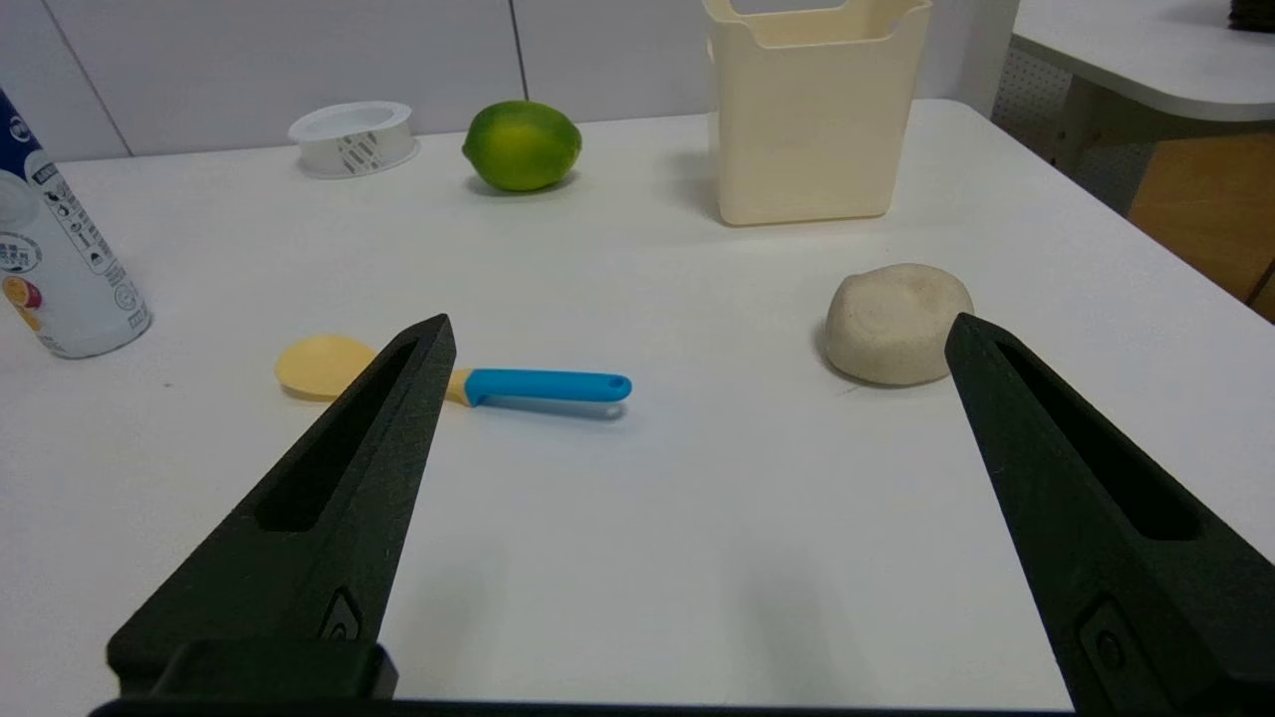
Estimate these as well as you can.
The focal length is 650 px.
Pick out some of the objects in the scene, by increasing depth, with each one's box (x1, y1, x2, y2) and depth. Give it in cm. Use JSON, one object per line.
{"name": "black object", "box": [94, 315, 1275, 717], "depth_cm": 6.7}
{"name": "beige round stone", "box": [825, 264, 973, 385], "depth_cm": 27.0}
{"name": "blue handled spatula", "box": [275, 335, 632, 406], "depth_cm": 31.6}
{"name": "white beverage can", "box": [0, 91, 151, 358], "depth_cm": 32.3}
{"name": "beige plastic bin", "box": [704, 0, 931, 225], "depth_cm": 38.2}
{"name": "green lime", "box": [462, 101, 582, 191], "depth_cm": 45.2}

